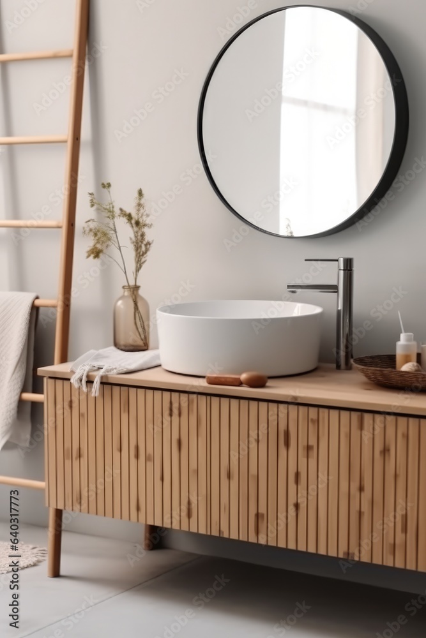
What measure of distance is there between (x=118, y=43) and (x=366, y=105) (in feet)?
2.96

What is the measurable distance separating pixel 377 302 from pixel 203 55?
95 centimetres

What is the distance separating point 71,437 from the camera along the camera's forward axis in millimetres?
2172

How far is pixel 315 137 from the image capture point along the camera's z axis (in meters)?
2.23

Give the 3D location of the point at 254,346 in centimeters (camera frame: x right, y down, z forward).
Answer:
(11, 7, 198)

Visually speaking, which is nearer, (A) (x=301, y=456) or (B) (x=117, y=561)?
(A) (x=301, y=456)

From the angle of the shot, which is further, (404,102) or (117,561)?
(117,561)

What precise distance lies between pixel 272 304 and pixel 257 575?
841 mm

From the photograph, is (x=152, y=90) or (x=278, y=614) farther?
(x=152, y=90)

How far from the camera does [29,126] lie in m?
2.72

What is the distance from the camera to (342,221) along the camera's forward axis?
2197 millimetres

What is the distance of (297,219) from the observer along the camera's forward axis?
89.6 inches

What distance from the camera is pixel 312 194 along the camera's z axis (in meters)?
2.24

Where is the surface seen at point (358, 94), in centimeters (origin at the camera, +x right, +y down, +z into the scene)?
(41, -63, 216)

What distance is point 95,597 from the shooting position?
2219mm

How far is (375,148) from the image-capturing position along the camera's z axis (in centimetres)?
213

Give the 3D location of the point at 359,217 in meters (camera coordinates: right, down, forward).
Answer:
(0.42, -0.29, 2.20)

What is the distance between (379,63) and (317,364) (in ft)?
2.80

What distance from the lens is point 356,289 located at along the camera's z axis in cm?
225

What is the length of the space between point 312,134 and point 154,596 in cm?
142

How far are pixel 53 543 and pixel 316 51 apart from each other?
167 centimetres
